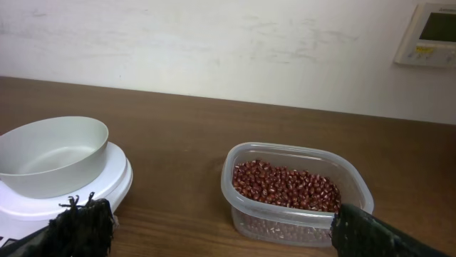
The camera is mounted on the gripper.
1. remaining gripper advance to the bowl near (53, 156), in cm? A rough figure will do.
That'd be 19 cm.
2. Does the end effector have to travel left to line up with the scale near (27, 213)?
Yes
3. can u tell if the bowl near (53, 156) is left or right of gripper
It's left for the bowl near (53, 156).
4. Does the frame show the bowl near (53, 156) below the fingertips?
No.
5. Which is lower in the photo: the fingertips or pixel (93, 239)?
Pixel (93, 239) is lower in the photo.
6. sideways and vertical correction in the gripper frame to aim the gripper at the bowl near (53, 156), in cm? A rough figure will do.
Shift 23 cm left and 9 cm down.
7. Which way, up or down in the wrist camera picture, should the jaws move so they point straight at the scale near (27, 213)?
Move the hand down.
